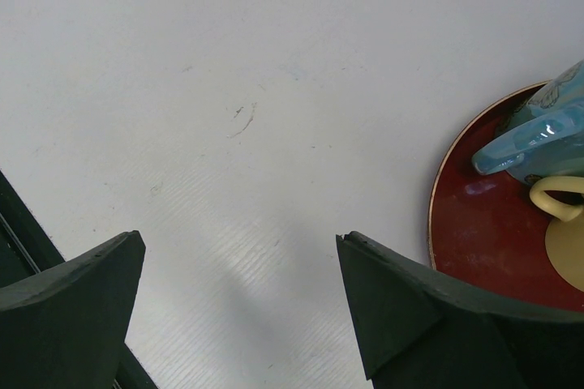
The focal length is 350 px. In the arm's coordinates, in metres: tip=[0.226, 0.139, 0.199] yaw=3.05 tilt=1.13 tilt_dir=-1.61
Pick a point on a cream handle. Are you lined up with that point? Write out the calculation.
Cream handle: at (560, 182)
Going straight down, the gripper lands at: (264, 264)
Error right in the picture ~ 0.236 m
Error up in the picture ~ 0.057 m
Picture right, in the arm's axes = (cos(yaw), sin(yaw)) = (cos(3.05), sin(3.05)) = (-0.996, 0.091)
Picture up, in the arm's axes = (-sin(yaw), cos(yaw)) = (-0.091, -0.996)
Move = error right * picture right + error up * picture up = 0.236 * (-0.996, 0.091) + 0.057 * (-0.091, -0.996) = (-0.240, -0.035) m
Goal = tip + move = (0.226, 0.139) + (-0.240, -0.035) = (-0.014, 0.104) m
Length of the move = sqrt((-0.240)**2 + (-0.035)**2) = 0.243 m
Lined up (within 0.02 m)? 0.243 >= 0.02, so no
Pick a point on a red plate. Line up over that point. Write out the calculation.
Red plate: at (486, 222)
Going straight down, the gripper lands at: (264, 264)
Error right in the picture ~ 0.201 m
Error up in the picture ~ 0.034 m
Picture right, in the arm's axes = (cos(yaw), sin(yaw)) = (cos(3.05), sin(3.05)) = (-0.996, 0.091)
Picture up, in the arm's axes = (-sin(yaw), cos(yaw)) = (-0.091, -0.996)
Move = error right * picture right + error up * picture up = 0.201 * (-0.996, 0.091) + 0.034 * (-0.091, -0.996) = (-0.203, -0.016) m
Goal = tip + move = (0.226, 0.139) + (-0.203, -0.016) = (0.023, 0.123) m
Length of the move = sqrt((-0.203)**2 + (-0.016)**2) = 0.204 m
Lined up before the move (within 0.02 m)? 0.204 >= 0.02, so no
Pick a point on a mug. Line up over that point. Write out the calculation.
Mug: at (564, 235)
Going straight down, the gripper lands at: (264, 264)
Error right in the picture ~ 0.250 m
Error up in the picture ~ 0.019 m
Picture right, in the arm's axes = (cos(yaw), sin(yaw)) = (cos(3.05), sin(3.05)) = (-0.996, 0.091)
Picture up, in the arm's axes = (-sin(yaw), cos(yaw)) = (-0.091, -0.996)
Move = error right * picture right + error up * picture up = 0.250 * (-0.996, 0.091) + 0.019 * (-0.091, -0.996) = (-0.251, 0.004) m
Goal = tip + move = (0.226, 0.139) + (-0.251, 0.004) = (-0.025, 0.143) m
Length of the move = sqrt((-0.251)**2 + 0.004**2) = 0.251 m
Lined up before the move (within 0.02 m)? 0.251 >= 0.02, so no
